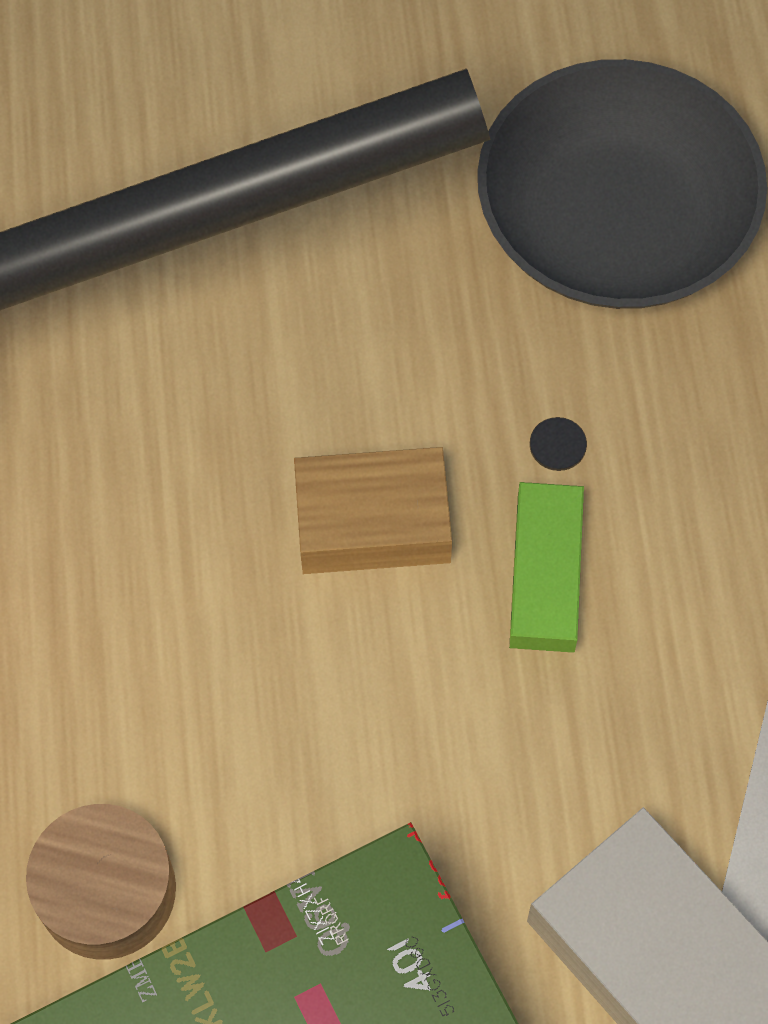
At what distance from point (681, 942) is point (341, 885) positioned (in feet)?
0.341

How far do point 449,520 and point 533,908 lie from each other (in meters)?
0.127

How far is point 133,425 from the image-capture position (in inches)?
28.17

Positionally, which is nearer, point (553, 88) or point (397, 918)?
point (397, 918)

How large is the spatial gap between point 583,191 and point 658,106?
4.0 centimetres

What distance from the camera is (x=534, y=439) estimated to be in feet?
2.330

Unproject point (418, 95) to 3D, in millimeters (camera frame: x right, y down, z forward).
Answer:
(10, -120, 621)

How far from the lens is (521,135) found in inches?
29.24

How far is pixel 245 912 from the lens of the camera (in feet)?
1.933

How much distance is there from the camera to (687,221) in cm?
74.1

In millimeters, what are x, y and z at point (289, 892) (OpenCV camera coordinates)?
(-26, 105, 591)

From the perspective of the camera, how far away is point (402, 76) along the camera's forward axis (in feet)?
2.526

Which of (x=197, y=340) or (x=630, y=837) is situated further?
(x=197, y=340)

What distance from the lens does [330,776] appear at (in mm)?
667

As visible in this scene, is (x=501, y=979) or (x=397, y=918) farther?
(x=501, y=979)

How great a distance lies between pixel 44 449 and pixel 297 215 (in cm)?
12.2

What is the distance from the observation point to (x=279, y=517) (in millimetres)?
702

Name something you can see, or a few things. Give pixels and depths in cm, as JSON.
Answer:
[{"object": "coin", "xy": [558, 443], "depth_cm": 71.0}, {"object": "bowl", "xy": [622, 183], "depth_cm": 74.7}]
